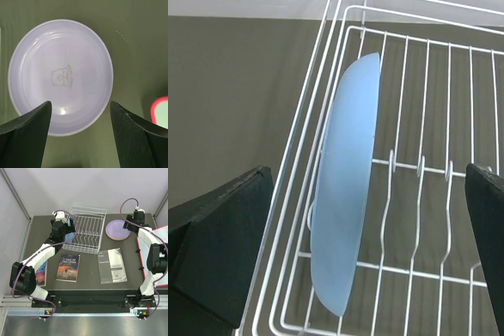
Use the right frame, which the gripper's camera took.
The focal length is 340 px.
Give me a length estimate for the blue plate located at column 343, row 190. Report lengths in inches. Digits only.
6.5
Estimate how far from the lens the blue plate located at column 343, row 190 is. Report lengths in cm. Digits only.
18.6
